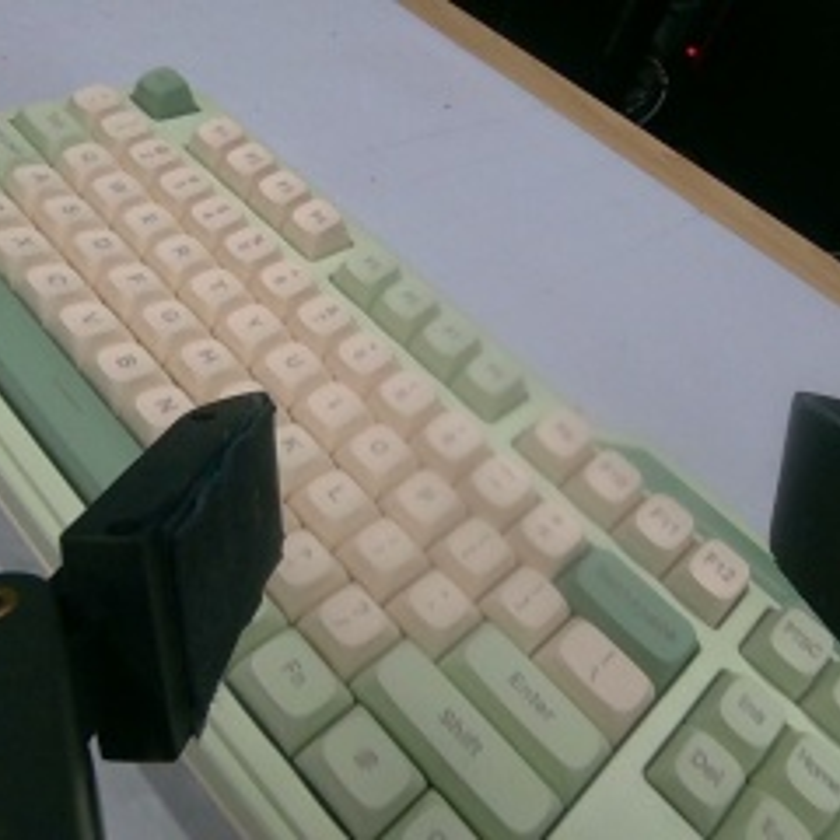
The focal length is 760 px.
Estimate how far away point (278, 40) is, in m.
0.429
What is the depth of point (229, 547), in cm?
8.2
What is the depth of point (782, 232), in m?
0.492
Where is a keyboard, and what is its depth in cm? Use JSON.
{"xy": [537, 663], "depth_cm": 18.3}
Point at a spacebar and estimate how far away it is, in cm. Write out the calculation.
Position in the image: (85, 439)
Edge pixels: (3, 396), (57, 351)
Apparent size = √((57 − 3)² + (396 − 351)²) = 70 px
Real size ≈ 1.7 cm
Distance from the camera = focal length × real size ÷ apparent size = 760 × 1.7 ÷ 70 = 18.5 cm
